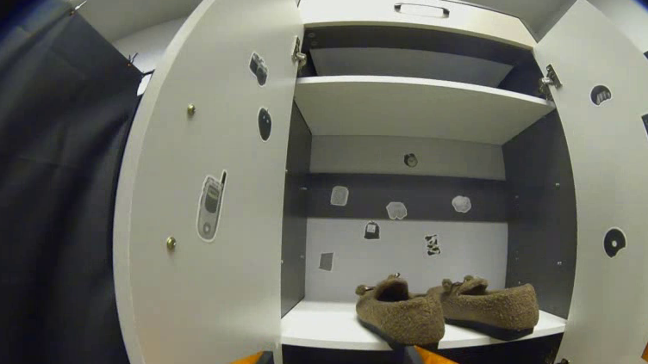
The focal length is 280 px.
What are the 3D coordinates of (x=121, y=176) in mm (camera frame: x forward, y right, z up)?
(128, -115, 10)

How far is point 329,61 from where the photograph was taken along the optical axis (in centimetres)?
60.2

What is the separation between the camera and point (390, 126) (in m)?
0.618

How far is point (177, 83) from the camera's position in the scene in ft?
0.521

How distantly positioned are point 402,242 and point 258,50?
0.532m

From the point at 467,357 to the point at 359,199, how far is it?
521mm

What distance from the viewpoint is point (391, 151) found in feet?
2.150

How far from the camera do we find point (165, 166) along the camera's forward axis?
0.505 ft

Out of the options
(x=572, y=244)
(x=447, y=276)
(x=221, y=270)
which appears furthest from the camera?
(x=447, y=276)

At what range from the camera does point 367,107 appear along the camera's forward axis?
0.542 meters

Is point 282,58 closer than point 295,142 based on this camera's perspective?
Yes

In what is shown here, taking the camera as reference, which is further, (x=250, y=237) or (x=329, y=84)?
(x=329, y=84)

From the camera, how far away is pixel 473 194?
2.002 feet

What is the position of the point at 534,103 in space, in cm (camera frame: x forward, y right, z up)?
(40.6, 40.1, 20.0)

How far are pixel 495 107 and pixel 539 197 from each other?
0.236 m

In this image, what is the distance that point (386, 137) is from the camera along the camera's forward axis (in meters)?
0.663

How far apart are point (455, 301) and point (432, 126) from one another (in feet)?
1.424
